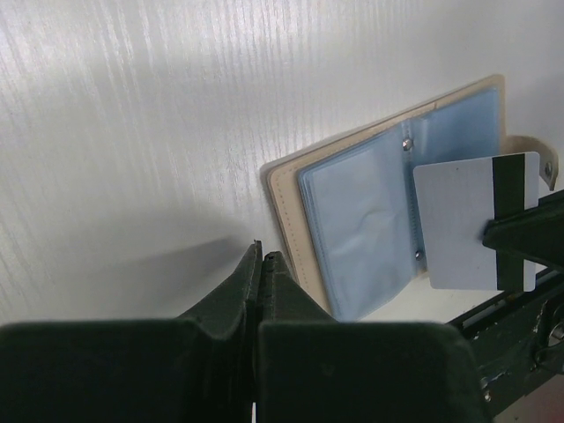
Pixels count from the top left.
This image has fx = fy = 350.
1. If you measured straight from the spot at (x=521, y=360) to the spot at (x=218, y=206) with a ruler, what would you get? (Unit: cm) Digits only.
34.9
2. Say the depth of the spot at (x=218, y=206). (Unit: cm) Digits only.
14.9
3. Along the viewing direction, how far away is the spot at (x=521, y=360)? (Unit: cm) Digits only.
33.2
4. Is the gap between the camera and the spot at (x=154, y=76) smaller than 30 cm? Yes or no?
Yes.
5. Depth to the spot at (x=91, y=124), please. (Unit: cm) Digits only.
12.0
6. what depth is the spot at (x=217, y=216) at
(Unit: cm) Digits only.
15.0
